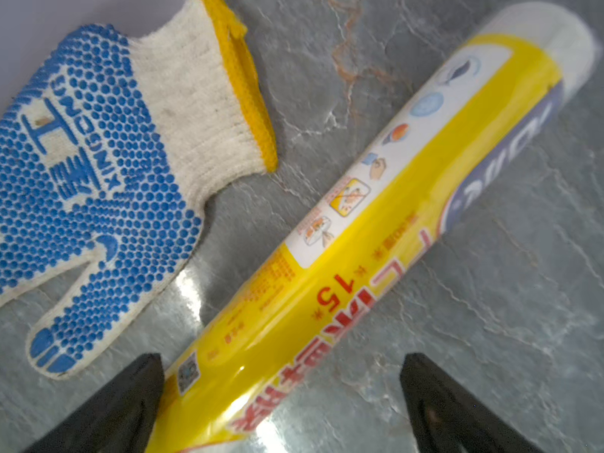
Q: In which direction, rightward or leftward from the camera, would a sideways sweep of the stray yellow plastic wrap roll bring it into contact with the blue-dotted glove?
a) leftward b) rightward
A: a) leftward
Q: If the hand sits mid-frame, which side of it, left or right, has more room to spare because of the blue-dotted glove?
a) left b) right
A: b) right
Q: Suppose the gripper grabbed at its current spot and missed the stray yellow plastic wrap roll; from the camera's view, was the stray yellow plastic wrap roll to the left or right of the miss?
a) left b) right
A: b) right
